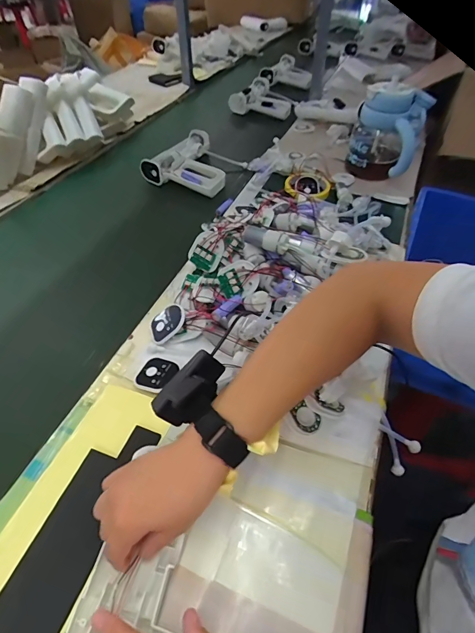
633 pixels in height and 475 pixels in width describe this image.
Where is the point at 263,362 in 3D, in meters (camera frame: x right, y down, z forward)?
(0.022, 0.038, 0.301)

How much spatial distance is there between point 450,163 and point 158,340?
851 mm

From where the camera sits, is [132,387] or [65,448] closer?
[65,448]

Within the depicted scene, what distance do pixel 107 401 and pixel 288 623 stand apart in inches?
11.15

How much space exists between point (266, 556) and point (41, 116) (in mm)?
1026

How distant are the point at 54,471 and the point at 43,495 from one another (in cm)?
2.4

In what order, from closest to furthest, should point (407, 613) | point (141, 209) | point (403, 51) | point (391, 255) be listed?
point (407, 613), point (391, 255), point (141, 209), point (403, 51)

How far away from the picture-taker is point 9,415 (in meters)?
0.669

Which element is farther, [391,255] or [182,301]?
[391,255]

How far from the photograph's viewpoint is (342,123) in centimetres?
95.5

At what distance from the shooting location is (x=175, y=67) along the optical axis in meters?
1.684

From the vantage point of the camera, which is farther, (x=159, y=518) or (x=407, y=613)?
(x=407, y=613)

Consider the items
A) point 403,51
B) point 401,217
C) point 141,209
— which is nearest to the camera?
point 401,217

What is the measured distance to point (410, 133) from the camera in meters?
0.786

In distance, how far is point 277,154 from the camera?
2.873ft

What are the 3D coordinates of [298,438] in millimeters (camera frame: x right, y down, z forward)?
(69, 138, 413)

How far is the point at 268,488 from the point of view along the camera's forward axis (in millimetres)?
376

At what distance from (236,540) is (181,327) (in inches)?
10.19

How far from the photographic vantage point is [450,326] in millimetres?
253

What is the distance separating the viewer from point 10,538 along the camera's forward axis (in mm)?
332

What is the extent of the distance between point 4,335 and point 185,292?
15.29 inches

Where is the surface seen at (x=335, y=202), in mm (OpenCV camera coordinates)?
(193, -225, 722)

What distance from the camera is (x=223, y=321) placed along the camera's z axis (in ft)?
1.605
